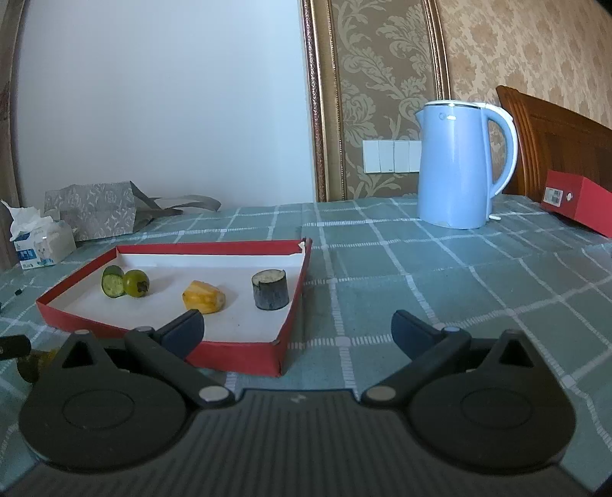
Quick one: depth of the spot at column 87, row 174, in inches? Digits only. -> 31
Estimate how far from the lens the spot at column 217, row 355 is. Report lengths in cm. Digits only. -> 19
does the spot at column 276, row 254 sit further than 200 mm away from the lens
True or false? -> True
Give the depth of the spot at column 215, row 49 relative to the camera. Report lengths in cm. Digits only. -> 67
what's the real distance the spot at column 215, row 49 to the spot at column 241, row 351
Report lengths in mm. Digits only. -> 835
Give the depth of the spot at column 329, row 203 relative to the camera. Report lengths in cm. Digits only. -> 65
